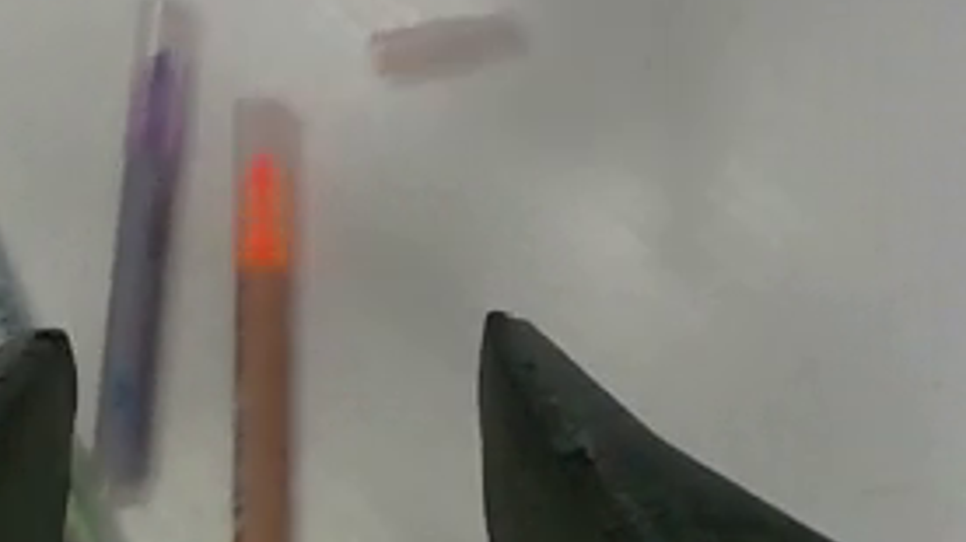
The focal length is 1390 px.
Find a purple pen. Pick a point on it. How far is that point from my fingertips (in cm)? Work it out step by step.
Where the fingertips would meet: pixel (272, 357), depth ≈ 14.9 cm
Purple pen: pixel (162, 19), depth ≈ 33.6 cm
Ahead = object depth − fingertip depth = 33.6 − 14.9 = 18.7 cm
Right of the fingertips ≈ -3.3 cm
Down from the fingertips ≈ -5.8 cm
Straight-line distance = √(ahead² + right² + down²) = √(18.7² + (-3.3)² + (-5.8)²) = 19.9 cm
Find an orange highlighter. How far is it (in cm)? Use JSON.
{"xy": [264, 131], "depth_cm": 32.3}
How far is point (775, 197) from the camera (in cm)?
28.6
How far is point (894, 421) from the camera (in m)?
0.272
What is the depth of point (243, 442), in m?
0.310
